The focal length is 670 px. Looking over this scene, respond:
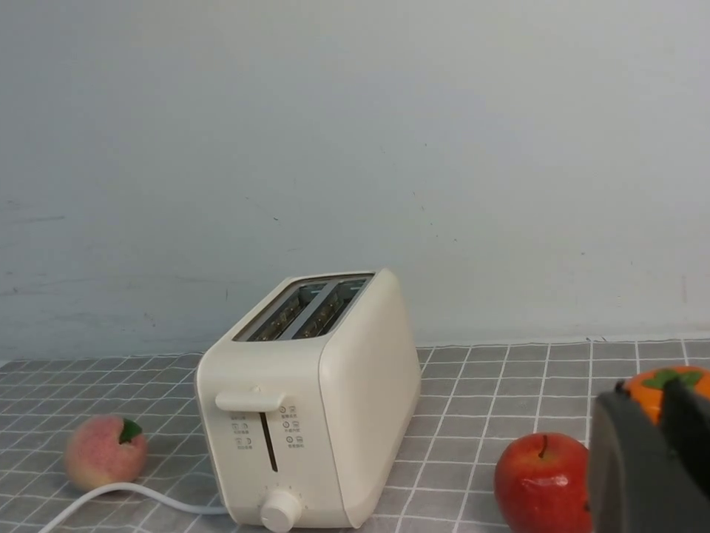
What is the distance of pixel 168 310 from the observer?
0.962 m

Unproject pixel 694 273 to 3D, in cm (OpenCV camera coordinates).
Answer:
(36.6, 0.8, 71.4)

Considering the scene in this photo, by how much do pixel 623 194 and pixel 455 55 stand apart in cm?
22.9

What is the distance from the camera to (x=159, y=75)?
811 millimetres

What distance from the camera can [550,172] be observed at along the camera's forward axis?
28.27 inches

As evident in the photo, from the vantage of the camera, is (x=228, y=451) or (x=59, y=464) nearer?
(x=228, y=451)

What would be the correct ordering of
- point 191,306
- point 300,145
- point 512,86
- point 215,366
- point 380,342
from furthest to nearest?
point 191,306
point 300,145
point 512,86
point 380,342
point 215,366

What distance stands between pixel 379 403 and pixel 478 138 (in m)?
0.320

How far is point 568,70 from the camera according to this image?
0.671 m

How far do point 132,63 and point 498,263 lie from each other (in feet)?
1.623

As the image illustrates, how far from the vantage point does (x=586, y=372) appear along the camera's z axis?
718 millimetres

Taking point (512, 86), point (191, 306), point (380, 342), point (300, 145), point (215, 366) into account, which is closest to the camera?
point (215, 366)

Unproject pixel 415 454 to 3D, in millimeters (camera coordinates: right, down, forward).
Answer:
(58, 183, 646)

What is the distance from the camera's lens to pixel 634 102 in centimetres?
66.5

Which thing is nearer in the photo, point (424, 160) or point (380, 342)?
point (380, 342)

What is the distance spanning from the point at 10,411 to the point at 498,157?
73.2 cm

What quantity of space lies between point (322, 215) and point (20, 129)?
1.385 ft

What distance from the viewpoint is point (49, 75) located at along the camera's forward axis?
2.814 feet

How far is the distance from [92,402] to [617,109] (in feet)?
2.427

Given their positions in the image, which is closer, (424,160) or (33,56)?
(424,160)

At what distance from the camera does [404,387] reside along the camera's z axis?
0.654 m

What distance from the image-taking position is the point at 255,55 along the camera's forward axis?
763 mm

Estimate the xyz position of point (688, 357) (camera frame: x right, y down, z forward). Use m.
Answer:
(0.356, 0.097, 0.703)
